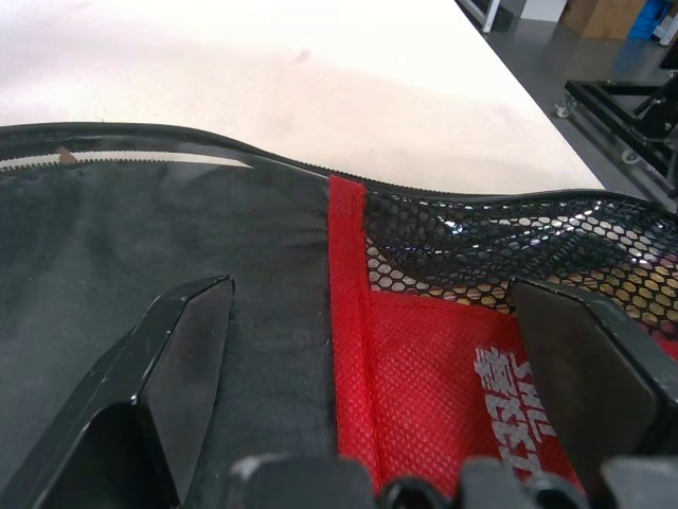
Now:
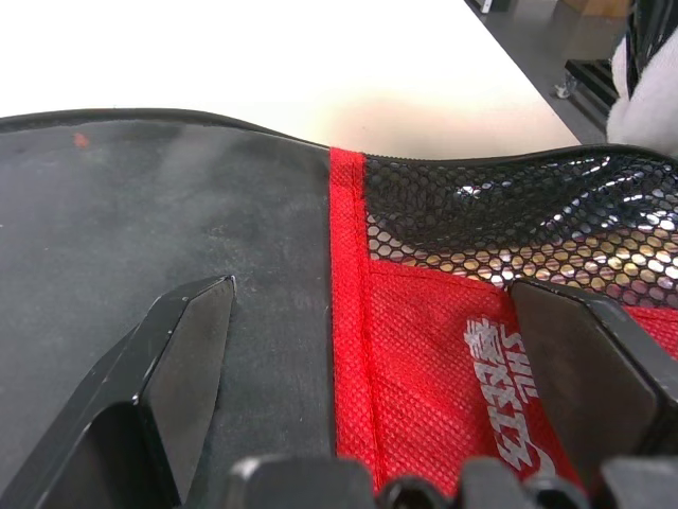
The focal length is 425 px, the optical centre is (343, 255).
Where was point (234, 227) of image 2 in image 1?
[234, 260]
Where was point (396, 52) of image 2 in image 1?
[402, 73]
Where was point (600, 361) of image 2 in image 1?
on the gripper
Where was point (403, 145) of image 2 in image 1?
[410, 170]
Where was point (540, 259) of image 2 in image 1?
hidden
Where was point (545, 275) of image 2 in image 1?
hidden
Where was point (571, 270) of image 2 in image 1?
hidden
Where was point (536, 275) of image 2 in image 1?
hidden
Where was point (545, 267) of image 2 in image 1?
hidden
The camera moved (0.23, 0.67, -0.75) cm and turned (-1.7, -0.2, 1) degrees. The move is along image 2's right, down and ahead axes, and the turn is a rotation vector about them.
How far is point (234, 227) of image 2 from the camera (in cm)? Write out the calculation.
In image 1: (234, 260)
Lens distortion: small
Corrected for the turn = (234, 260) rotated by (1.7, 0.2, -1) degrees = (236, 249)
Parallax in y = 249 - 227 = 22 px
Pixels from centre = 249 - 255 = -6 px
Depth = (focal length × move down - pixels from centre × move ahead) / parallax = (425 × 0.67 - (-6) × (-0.75)) / 22 = (284.75 - 4.5) / 22 = 280.25 / 22 = 12.7 cm
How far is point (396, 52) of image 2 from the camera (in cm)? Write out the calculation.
In image 1: (402, 73)
Lens distortion: small
Corrected for the turn = (402, 73) rotated by (1.7, 0.2, -1) degrees = (401, 57)
Parallax in x = 401 - 396 = 5 px, too small to triangulate
Depth by eye ≈ 27.5 cm
